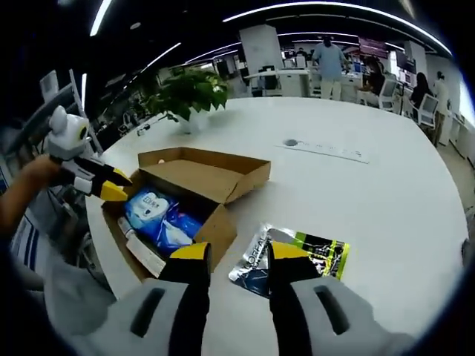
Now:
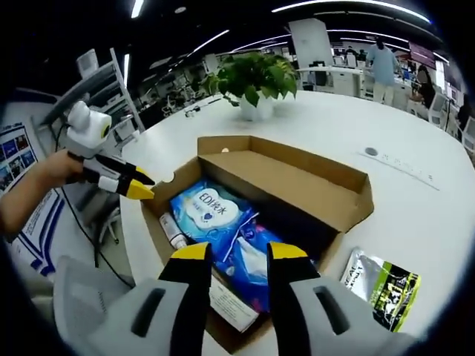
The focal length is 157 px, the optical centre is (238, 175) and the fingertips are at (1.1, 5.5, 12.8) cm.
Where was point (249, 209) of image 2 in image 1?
[173, 201]
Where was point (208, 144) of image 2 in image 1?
[146, 158]
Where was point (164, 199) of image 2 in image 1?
[119, 206]
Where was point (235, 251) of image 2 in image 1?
[162, 230]
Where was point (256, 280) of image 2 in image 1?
[171, 245]
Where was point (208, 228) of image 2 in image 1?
[148, 220]
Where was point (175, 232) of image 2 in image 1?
[128, 228]
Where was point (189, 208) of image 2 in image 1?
[136, 208]
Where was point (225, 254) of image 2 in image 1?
[158, 234]
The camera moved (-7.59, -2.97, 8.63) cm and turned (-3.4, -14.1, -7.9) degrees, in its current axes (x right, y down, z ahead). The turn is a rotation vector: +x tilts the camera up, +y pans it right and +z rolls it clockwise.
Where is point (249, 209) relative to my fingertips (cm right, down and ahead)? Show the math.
Same point in image 1: (173, 201)
Lens distortion: too large to triangulate
Depth by eye ≈ 22.5 cm
Right of the camera ≈ 1.7 cm
Down from the camera ≈ 5.0 cm
Offset = (right, down, depth) - fingertips = (1.7, 5.0, 22.5) - (1.1, 5.5, 12.8) = (0.6, -0.5, 9.7) cm
Would the fingertips close on that exact spot? no
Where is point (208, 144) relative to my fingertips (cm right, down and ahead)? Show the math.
Same point in image 1: (146, 158)
Lens distortion: too large to triangulate
Depth by eye ≈ 32.9 cm
Right of the camera ≈ -6.5 cm
Down from the camera ≈ -6.7 cm
Offset = (right, down, depth) - fingertips = (-6.5, -6.7, 32.9) - (1.1, 5.5, 12.8) = (-7.6, -12.2, 20.1) cm
Would the fingertips close on that exact spot? no
